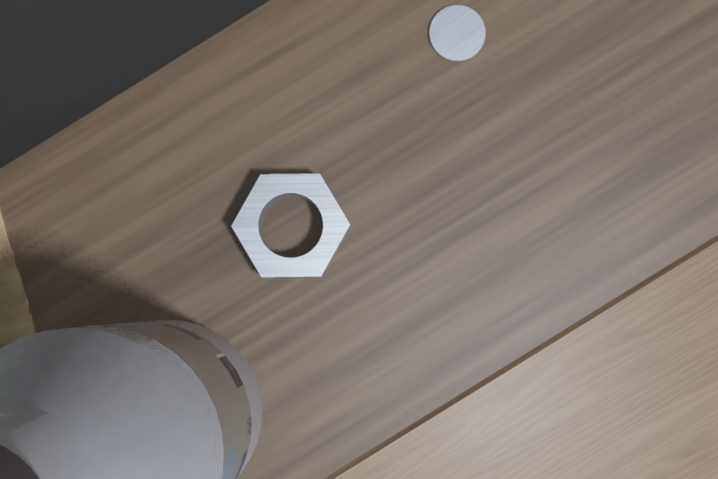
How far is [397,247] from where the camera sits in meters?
0.410

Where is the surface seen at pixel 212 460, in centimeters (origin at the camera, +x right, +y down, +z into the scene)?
(-3.1, 4.8, 27.2)

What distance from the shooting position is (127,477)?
0.237 metres

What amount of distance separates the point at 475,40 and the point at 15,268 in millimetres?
166

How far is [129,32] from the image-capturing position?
1.176ft

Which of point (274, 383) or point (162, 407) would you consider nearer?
point (162, 407)

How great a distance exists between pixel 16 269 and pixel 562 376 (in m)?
0.665

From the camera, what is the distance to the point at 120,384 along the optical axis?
25.3 cm

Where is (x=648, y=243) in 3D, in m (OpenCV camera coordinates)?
(0.094, 0.001, 0.410)

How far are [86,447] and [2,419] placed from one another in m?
0.017

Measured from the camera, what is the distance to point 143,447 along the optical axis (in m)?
0.245

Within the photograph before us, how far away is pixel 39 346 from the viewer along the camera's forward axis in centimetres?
26.2

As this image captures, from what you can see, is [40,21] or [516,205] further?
[516,205]

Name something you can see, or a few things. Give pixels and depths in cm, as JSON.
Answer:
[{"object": "coin", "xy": [457, 33], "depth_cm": 41.2}]

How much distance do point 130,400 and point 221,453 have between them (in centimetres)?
4.3

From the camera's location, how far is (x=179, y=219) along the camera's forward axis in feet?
1.348

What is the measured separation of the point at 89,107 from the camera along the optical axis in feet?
1.333

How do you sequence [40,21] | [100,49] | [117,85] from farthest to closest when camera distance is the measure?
1. [117,85]
2. [100,49]
3. [40,21]
